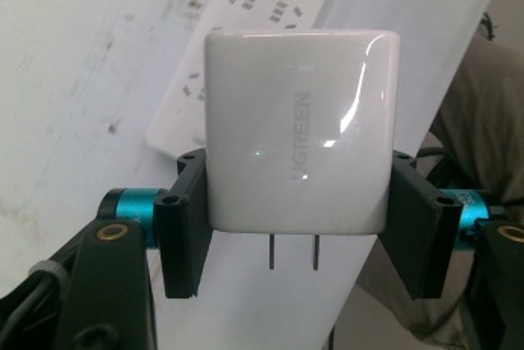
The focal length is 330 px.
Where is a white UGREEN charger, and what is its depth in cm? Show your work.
Location: (300, 84)
Edges: (302, 31), (302, 232)
Span in pixels = 232 - 31 = 201 px
Real span ~ 5.6 cm
Depth = focal length * real span / span in pixels = 330 * 5.6 / 201 = 9.2 cm
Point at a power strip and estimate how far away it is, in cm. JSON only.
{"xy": [271, 8], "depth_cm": 26.5}
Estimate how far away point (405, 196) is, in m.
0.088
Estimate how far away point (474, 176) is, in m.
0.468
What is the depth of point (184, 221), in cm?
7.8
